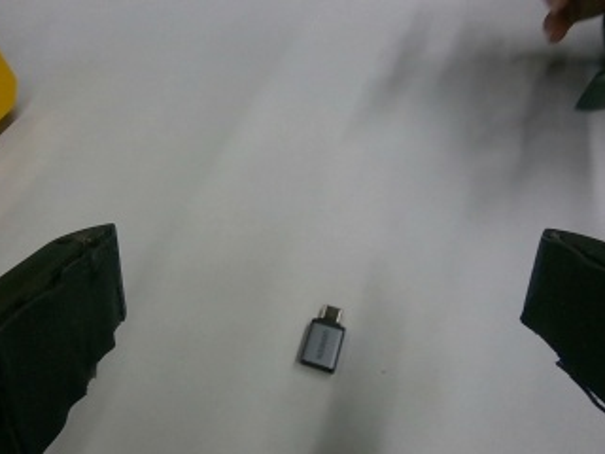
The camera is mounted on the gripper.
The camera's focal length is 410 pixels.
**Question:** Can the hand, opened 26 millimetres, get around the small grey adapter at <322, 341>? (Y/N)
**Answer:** Y

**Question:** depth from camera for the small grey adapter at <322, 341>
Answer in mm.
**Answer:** 163

